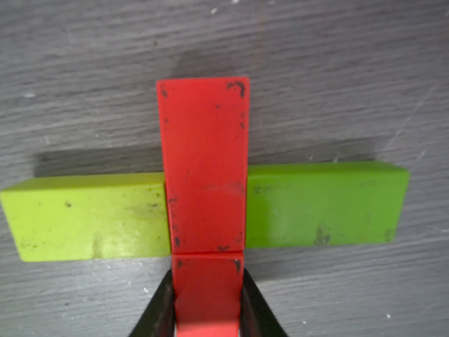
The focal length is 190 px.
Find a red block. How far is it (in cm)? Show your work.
Location: (215, 180)
Edge pixels: (164, 167), (247, 163)
Size in pixels = sqrt((247 - 164)^2 + (167 - 163)^2) = 83 px
Physical size ≈ 2.8 cm
Distance = focal length * physical size / size in pixels = 190 * 2.8 / 83 = 6.4 cm
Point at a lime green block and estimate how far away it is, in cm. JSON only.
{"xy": [323, 202], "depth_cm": 7.2}
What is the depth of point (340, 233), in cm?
7.5
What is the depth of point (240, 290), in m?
0.076
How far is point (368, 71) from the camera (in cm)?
7.2
